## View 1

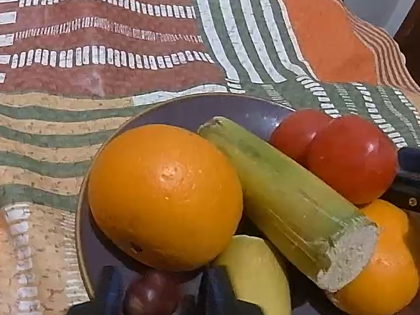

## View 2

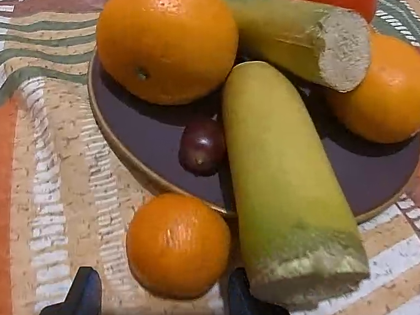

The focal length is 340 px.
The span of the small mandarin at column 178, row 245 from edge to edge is 3.5 cm.
